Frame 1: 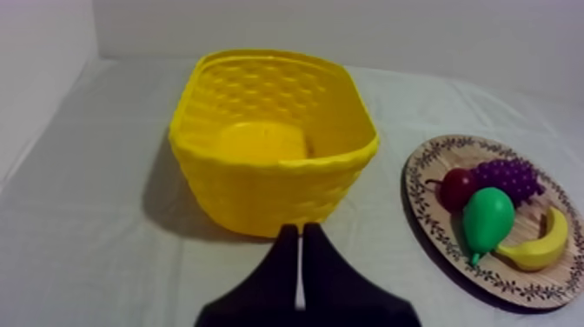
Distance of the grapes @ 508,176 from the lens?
About 0.391 metres from the camera.
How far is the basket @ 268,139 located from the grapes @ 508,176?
It's about 0.341 metres.
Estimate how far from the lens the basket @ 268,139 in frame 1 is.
Its depth is about 0.467 metres.
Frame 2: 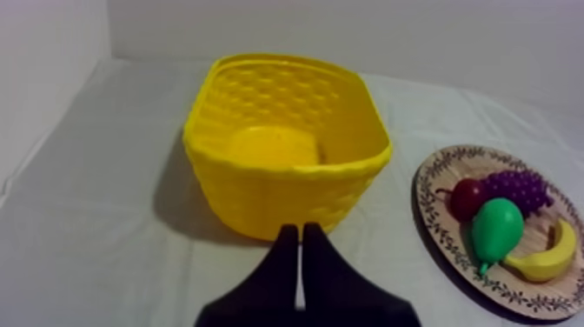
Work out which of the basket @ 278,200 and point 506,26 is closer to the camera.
The nearer one is the basket @ 278,200.
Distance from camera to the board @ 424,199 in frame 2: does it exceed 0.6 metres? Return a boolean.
False
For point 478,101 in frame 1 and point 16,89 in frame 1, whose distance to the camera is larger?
Point 478,101 in frame 1 sits farther back.
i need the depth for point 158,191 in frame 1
Looks like 0.373 metres.
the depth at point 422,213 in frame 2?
Depth: 0.383 metres.
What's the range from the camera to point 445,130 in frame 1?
0.553 metres.
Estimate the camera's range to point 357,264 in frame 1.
The depth is 0.329 metres.
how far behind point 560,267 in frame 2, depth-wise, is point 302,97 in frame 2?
0.170 metres.
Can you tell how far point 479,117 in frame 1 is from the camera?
It's 0.609 metres away.
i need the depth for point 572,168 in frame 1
I'd estimate 0.515 metres.
